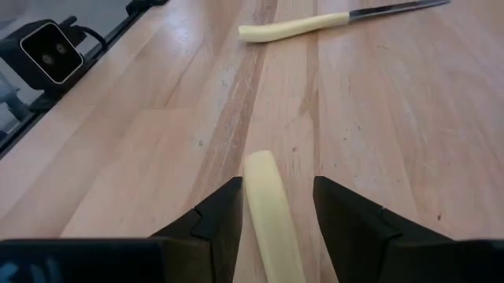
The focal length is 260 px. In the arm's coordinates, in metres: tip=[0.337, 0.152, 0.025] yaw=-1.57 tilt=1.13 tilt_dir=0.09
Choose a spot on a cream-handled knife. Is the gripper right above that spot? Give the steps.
Cream-handled knife: pixel (268, 32)
Spot straight below the gripper: (282, 208)
Gap right in the image ≈ 0.000 m
Gap up in the image ≈ 0.182 m
Image right, in the arm's axes = (cos(yaw), sin(yaw)) = (cos(-1.57), sin(-1.57)) = (0.001, -1.000)
Image up, in the arm's axes = (-sin(yaw), cos(yaw)) = (1.000, 0.001)
Move = gap right · image right + gap up · image up = 0.000 · (0.001, -1.000) + 0.182 · (1.000, 0.001) = (0.182, 0.000) m
Target = tip + move = (0.337, 0.152) + (0.182, 0.000) = (0.519, 0.152) m
Distance to move = √(0.182² + 0.000²) = 0.182 m
Lined up (within 0.02 m)? 0.182 ≥ 0.02, so no
